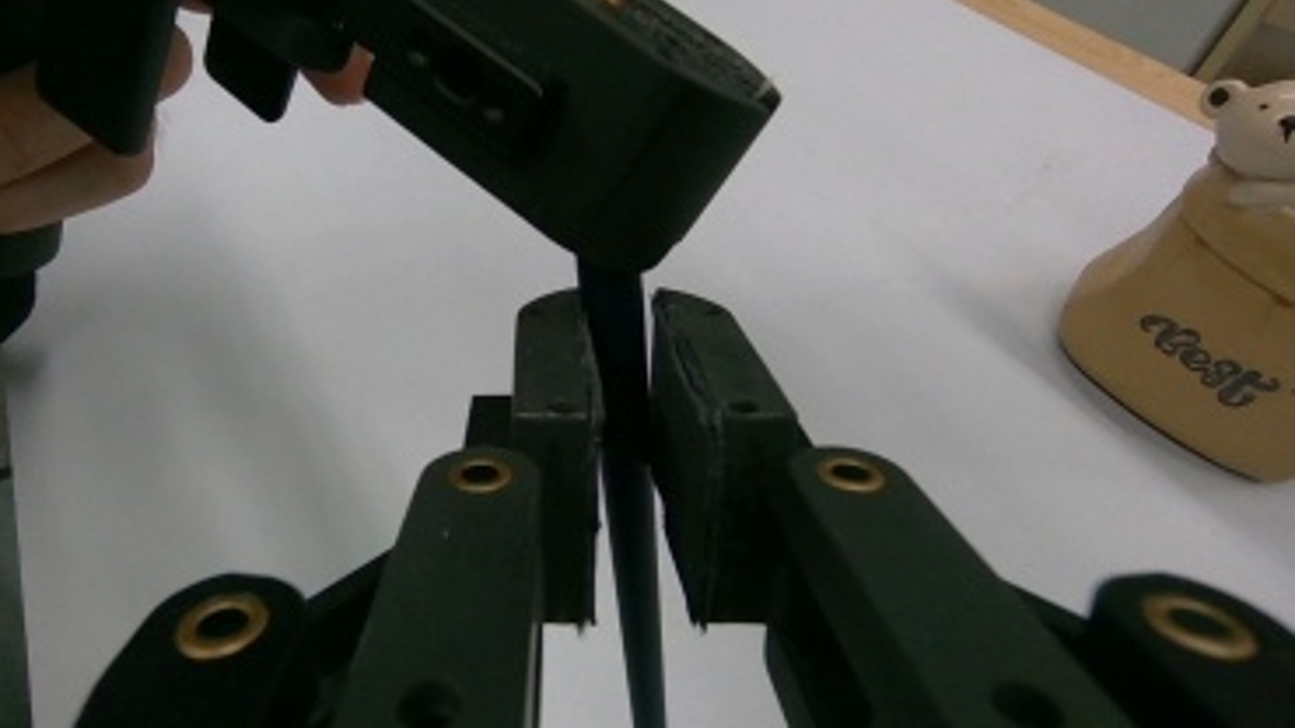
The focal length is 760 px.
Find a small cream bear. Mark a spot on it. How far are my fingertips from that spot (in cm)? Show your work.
Where the fingertips would meet: at (611, 352), depth ≈ 11.2 cm
Small cream bear: at (1251, 110), depth ≈ 18.8 cm
Forward = object depth - fingertip depth = 18.8 - 11.2 = 7.6 cm
Right of the fingertips ≈ 16.5 cm
Down from the fingertips ≈ -5.6 cm
Straight-line distance = √(forward² + right² + down²) = √(7.6² + 16.5² + (-5.6)²) = 19.0 cm
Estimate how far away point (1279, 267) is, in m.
0.191
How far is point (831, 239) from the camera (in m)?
0.293
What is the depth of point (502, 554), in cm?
5.6
